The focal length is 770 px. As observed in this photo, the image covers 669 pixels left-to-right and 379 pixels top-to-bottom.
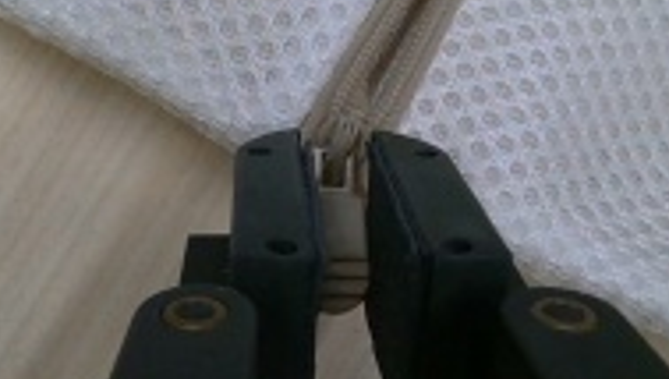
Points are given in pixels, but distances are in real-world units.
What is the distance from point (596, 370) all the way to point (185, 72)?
76 millimetres

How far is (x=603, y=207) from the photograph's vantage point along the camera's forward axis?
132 mm

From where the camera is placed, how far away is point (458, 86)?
129 millimetres

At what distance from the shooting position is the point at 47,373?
115mm

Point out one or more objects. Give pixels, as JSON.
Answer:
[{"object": "small pale slider", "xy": [341, 239]}]

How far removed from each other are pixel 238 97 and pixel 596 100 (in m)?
0.062

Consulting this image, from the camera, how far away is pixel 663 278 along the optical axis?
0.421ft

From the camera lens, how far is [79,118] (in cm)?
12.6

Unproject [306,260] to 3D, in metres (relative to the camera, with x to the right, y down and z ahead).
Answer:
(-0.003, 0.007, 0.078)

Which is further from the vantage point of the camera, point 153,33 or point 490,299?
point 153,33

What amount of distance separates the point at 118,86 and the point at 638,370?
0.298 feet

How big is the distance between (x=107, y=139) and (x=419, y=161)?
0.056 metres

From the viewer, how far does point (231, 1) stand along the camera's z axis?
0.121m

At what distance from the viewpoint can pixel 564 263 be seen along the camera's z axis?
127 millimetres

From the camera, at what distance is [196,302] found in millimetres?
74

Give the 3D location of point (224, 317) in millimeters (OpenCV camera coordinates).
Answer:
(-11, 12, 72)

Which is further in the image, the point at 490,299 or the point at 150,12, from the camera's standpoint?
the point at 150,12
